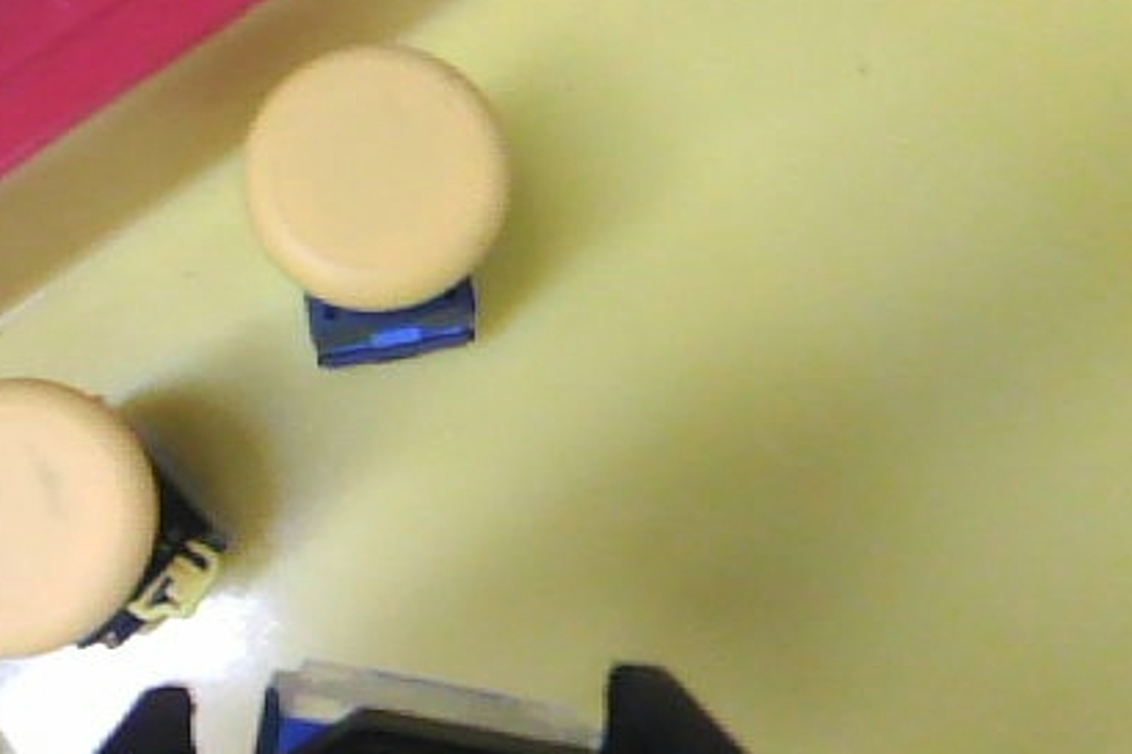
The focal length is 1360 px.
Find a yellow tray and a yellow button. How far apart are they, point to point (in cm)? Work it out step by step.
Yellow tray: at (862, 404), depth ≈ 26.2 cm
Yellow button: at (379, 180), depth ≈ 19.0 cm
Difference in the image plane ≈ 9.7 cm
Depth difference = 26.2 − 19.0 = 7.2 cm
Straight-line distance = √(difference in the image plane² + depth difference²) = √(9.7² + 7.2²) = 12.1 cm
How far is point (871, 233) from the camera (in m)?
0.27
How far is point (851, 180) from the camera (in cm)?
26.7
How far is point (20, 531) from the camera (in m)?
0.18
